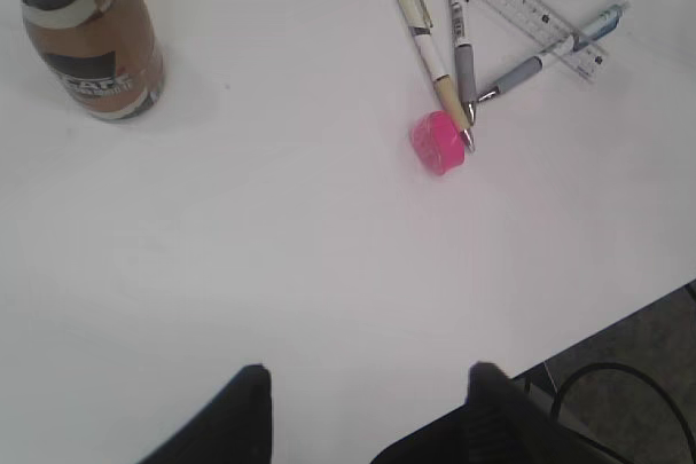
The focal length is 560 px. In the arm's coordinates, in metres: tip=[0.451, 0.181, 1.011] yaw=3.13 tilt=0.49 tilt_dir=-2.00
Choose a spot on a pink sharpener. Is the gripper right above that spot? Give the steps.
Pink sharpener: at (433, 136)
Where the gripper would land: (284, 334)
Error right in the picture ~ 0.090 m
Error up in the picture ~ 0.126 m
Picture right, in the arm's axes = (cos(yaw), sin(yaw)) = (cos(3.13), sin(3.13)) = (-1.000, 0.012)
Picture up, in the arm's axes = (-sin(yaw), cos(yaw)) = (-0.012, -1.000)
Move = error right * picture right + error up * picture up = 0.090 * (-1.000, 0.012) + 0.126 * (-0.012, -1.000) = (-0.092, -0.125) m
Target = tip + move = (0.451, 0.181) + (-0.092, -0.125) = (0.359, 0.056) m
Length of the move = sqrt((-0.092)**2 + (-0.125)**2) = 0.155 m
Lined up (within 0.02 m)? 0.155 >= 0.02, so no
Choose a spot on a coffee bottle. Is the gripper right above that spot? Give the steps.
Coffee bottle: at (98, 45)
Where the gripper would land: (284, 334)
Error right in the picture ~ -0.094 m
Error up in the picture ~ 0.139 m
Picture right, in the arm's axes = (cos(yaw), sin(yaw)) = (cos(3.13), sin(3.13)) = (-1.000, 0.012)
Picture up, in the arm's axes = (-sin(yaw), cos(yaw)) = (-0.012, -1.000)
Move = error right * picture right + error up * picture up = -0.094 * (-1.000, 0.012) + 0.139 * (-0.012, -1.000) = (0.092, -0.140) m
Target = tip + move = (0.451, 0.181) + (0.092, -0.140) = (0.543, 0.041) m
Length of the move = sqrt(0.092**2 + (-0.140)**2) = 0.168 m
Lined up (within 0.02 m)? 0.168 >= 0.02, so no
